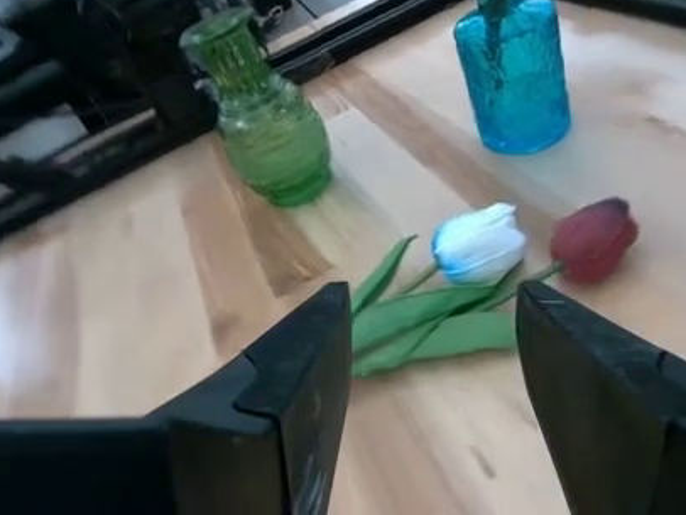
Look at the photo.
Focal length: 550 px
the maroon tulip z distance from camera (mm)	255
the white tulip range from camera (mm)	268
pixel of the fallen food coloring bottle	Not visible
